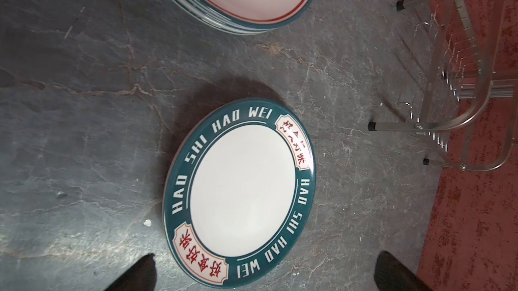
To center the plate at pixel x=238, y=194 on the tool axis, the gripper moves 30 mm to the left and 73 mm down.
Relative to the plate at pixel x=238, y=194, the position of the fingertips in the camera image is lower.
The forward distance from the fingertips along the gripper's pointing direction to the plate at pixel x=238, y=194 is 130 mm.
